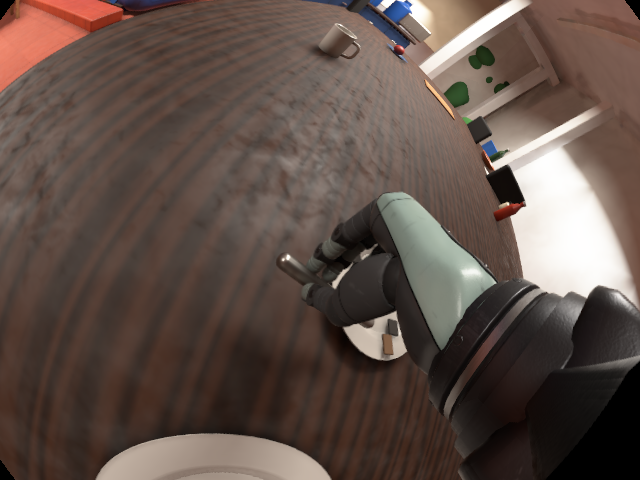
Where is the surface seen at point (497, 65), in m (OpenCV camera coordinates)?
(3.659, -3.597, 2.846)

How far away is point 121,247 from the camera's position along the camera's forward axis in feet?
0.541

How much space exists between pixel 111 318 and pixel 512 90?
5.521 meters

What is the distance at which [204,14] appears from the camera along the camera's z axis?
0.330 m

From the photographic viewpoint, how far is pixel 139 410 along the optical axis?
12.4 cm

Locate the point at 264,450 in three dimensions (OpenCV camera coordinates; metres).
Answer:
(-0.054, 0.204, 0.157)

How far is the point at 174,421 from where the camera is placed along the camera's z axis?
0.138 metres

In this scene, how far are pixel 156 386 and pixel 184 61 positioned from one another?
455 mm

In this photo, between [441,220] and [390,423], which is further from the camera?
[441,220]

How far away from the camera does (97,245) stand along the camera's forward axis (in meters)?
0.150

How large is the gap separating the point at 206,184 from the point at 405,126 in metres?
0.657

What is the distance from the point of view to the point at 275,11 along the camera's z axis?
525 mm

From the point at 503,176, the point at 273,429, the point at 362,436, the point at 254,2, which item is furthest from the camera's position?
the point at 503,176

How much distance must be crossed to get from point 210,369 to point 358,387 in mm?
187

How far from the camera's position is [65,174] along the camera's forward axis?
135 mm

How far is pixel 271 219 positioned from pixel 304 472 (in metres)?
0.301

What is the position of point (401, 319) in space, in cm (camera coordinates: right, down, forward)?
(3.1, 3.1, 8.3)

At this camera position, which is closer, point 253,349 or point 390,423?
point 253,349

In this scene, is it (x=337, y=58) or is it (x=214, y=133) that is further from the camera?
(x=337, y=58)

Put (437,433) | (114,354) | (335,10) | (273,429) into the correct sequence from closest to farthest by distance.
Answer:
1. (114,354)
2. (273,429)
3. (437,433)
4. (335,10)

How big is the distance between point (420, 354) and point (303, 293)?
12.0cm

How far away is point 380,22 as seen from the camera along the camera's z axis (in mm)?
2077

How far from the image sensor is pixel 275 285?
24.8cm
